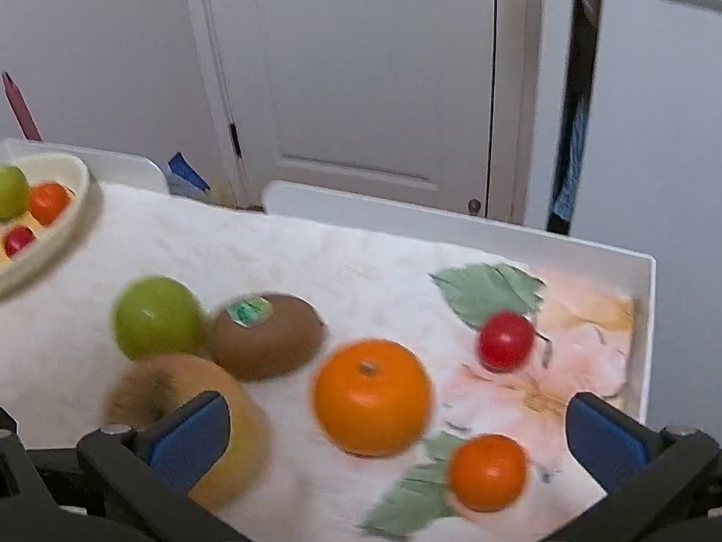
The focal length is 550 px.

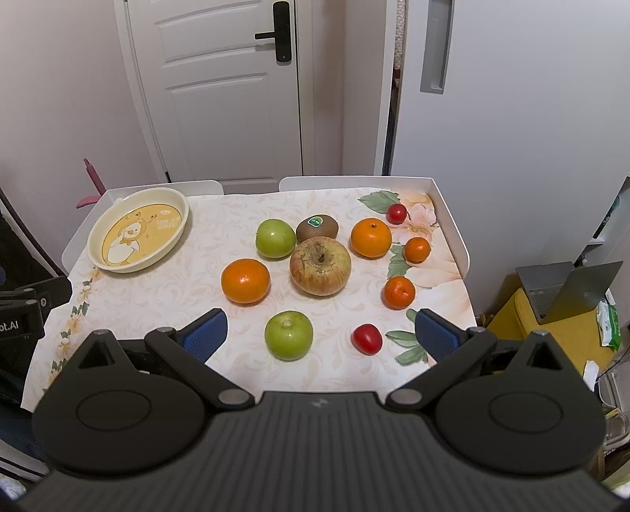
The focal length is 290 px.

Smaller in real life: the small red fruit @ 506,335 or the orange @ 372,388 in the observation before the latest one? The small red fruit
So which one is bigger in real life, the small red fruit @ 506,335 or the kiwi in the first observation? The kiwi
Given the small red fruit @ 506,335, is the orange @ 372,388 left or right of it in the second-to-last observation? Left
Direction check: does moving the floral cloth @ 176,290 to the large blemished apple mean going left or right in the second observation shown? Right
